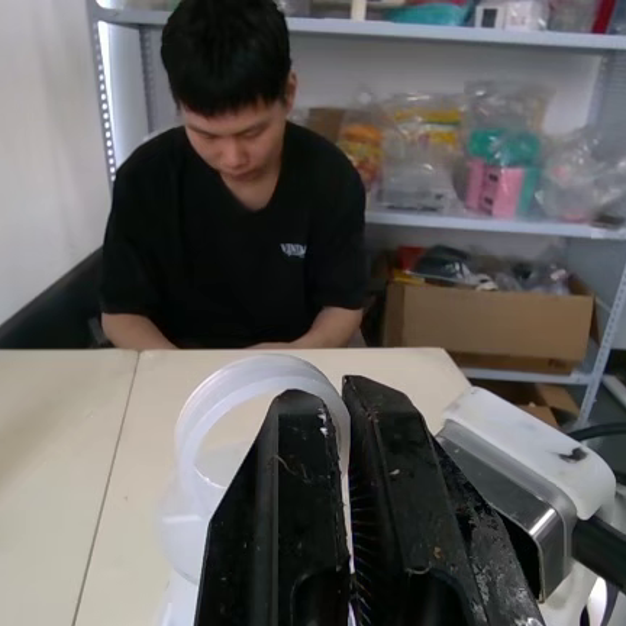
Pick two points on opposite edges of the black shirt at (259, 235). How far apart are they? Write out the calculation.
Real size ≈ 45.0 cm
Endpoints: (106, 238), (362, 233)
Size in pixels = √((362 - 106)² + (238 - 233)²) = 256 px
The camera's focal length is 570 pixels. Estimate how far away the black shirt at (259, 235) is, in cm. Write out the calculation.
Depth = focal length · real size / size in pixels = 570 · 45.0 / 256 = 100.2 cm
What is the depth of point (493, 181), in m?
1.62
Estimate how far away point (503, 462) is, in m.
0.15
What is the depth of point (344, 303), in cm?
107.9
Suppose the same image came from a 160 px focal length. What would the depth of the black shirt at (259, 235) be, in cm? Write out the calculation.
Depth = focal length · real size / size in pixels = 160 · 45.0 / 256 = 28.1 cm
